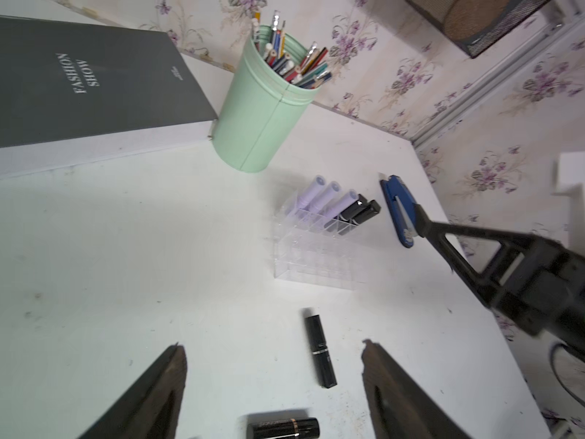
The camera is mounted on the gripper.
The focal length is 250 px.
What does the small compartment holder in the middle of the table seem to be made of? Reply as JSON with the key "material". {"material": "clear plastic"}
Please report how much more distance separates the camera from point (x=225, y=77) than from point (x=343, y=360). Taking point (x=343, y=360) as the reference, point (x=225, y=77) is farther away by 125 mm.
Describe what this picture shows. A gripper's dark fingers hover over a white table with a grey Fashion Show book, a green cup of pencils, a see-through holder with lilac and black tubes, two loose black tubes and a blue stapler-like object, with floral wallpaper behind.
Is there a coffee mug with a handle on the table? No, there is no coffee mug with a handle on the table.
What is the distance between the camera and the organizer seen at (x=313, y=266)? The camera sees the organizer seen at (x=313, y=266) at a depth of 382 mm.
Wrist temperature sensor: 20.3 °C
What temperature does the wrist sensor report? The wrist sensor reports 20.3 °C.
